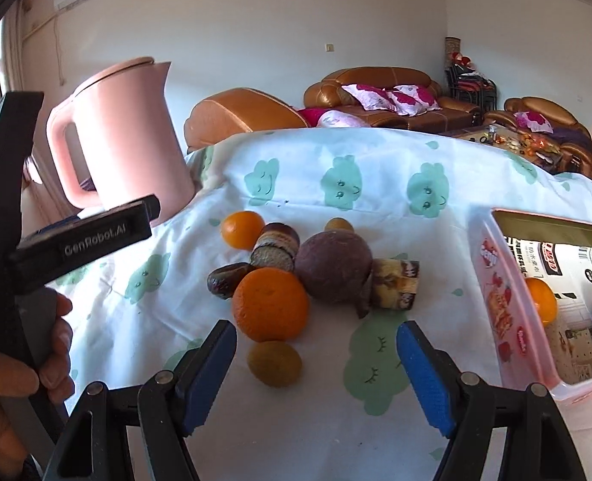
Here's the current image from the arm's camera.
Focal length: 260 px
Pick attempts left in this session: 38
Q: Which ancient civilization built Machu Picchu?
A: Machu Picchu was built by the Inca.
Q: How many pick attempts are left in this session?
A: There are 38 pick attempts left in this session.
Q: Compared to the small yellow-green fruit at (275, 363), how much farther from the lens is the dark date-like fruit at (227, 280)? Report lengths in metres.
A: 0.042
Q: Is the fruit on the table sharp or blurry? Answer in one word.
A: Sharp
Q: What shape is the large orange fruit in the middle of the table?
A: Round, like a ball
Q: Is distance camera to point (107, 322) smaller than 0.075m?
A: no
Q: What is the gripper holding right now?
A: The gripper is not holding anything; its jaws are open.
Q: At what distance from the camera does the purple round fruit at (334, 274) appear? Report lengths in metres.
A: 0.152
